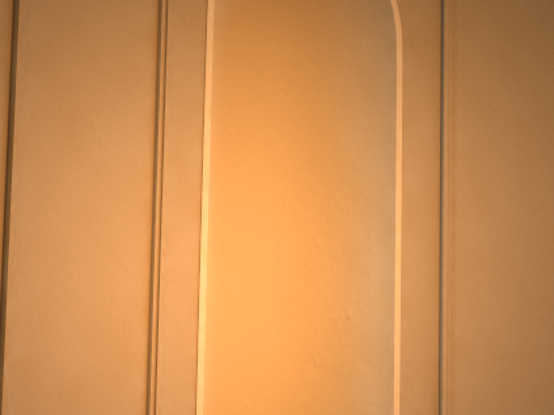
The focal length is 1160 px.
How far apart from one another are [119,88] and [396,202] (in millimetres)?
1337

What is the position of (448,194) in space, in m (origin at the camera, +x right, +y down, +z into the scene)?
(0.69, -0.05, 4.73)

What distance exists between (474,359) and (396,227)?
0.63m

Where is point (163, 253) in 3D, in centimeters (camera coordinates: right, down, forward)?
(-38, 15, 383)

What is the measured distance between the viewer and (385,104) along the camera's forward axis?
186 inches

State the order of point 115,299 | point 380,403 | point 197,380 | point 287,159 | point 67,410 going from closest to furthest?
1. point 67,410
2. point 115,299
3. point 197,380
4. point 380,403
5. point 287,159

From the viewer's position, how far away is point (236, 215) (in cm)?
472

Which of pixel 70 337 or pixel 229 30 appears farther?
pixel 229 30

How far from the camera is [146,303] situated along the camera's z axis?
378cm

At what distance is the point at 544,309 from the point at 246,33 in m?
1.68

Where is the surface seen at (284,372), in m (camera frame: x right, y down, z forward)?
(0.03, 0.67, 4.69)

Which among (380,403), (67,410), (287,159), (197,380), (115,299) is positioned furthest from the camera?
(287,159)

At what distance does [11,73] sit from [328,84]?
1.82 m

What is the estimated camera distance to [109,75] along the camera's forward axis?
3749 millimetres

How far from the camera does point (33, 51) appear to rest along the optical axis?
11.4 feet

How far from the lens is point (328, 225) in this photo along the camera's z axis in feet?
15.7

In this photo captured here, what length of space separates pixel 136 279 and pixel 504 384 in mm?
1754

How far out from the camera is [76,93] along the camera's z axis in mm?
3614

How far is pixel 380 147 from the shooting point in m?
4.73

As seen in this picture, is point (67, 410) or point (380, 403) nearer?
point (67, 410)

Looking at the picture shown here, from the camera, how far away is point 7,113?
3.34 metres

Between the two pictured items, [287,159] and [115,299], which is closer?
[115,299]

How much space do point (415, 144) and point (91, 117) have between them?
155 centimetres
